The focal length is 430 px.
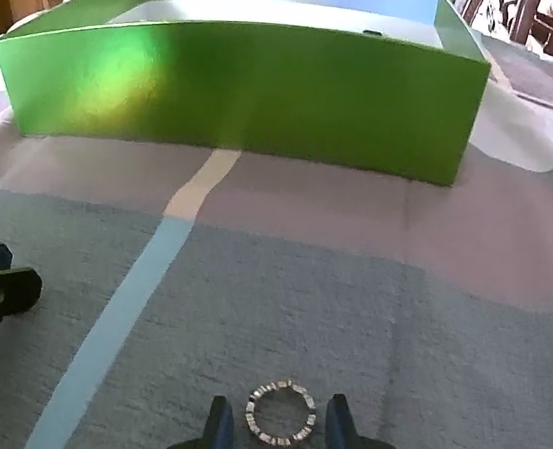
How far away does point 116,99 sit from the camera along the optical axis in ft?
0.74

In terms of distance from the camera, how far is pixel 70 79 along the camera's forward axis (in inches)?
8.66

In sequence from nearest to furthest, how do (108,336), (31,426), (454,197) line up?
(31,426) → (108,336) → (454,197)

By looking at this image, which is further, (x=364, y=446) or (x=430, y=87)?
(x=430, y=87)

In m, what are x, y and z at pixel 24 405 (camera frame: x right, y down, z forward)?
(-0.089, 0.059, 0.121)

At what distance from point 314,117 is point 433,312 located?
11.0 cm

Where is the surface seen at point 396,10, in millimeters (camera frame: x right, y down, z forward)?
(103, -195, 340)

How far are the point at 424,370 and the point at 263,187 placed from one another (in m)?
0.12

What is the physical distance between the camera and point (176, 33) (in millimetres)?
192

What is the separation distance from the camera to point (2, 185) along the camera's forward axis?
0.709ft

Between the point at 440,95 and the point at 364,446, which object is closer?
the point at 364,446

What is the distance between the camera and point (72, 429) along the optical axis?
117mm

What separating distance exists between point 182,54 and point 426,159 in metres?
0.13

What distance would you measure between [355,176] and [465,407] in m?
0.13

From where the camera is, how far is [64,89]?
0.739ft

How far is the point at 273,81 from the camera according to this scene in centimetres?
20.1

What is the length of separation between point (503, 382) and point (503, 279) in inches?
2.10

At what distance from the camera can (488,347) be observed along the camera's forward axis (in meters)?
0.14

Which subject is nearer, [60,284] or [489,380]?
[489,380]

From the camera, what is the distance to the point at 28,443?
0.365 ft

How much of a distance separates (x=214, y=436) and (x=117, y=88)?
0.637 ft

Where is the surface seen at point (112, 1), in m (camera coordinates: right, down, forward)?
(-0.141, -0.201, 0.323)

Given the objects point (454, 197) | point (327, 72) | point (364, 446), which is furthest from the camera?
point (454, 197)
